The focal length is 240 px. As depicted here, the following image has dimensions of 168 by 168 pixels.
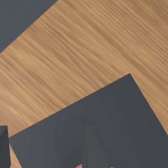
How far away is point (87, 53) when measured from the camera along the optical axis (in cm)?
41.9

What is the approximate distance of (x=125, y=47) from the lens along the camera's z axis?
1.435 ft

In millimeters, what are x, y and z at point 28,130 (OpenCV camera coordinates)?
(-85, 72, 362)

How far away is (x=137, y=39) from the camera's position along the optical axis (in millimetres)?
447

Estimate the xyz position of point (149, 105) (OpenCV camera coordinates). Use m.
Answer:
(0.112, 0.038, 0.417)

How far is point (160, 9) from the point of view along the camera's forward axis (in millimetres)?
475

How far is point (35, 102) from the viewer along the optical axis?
37.7cm

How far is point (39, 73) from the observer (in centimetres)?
39.1

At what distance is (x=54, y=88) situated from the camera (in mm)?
390

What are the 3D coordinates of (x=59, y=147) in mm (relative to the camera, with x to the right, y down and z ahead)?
(-38, 99, 365)

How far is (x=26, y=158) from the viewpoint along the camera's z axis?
350 millimetres

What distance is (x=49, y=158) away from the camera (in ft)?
1.173
